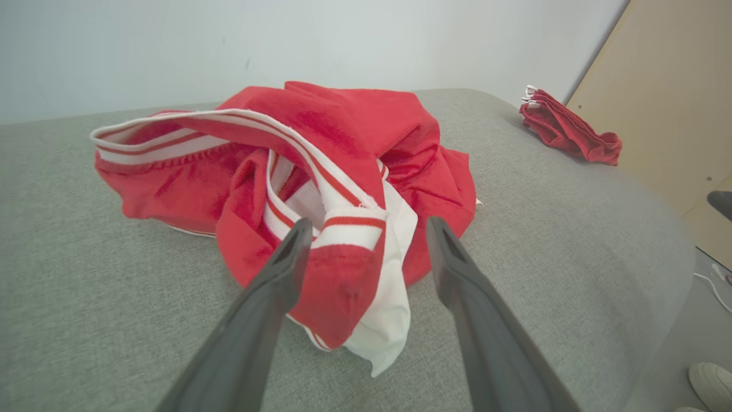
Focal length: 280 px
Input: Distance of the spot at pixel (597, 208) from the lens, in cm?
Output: about 33.7 cm
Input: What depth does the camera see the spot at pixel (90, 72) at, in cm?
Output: about 37.3 cm
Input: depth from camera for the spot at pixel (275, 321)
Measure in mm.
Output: about 75 mm
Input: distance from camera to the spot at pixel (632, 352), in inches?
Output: about 8.3 in
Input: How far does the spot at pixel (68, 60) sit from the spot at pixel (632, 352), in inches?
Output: about 28.5 in
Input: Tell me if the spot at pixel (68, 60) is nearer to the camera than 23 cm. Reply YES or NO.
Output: NO
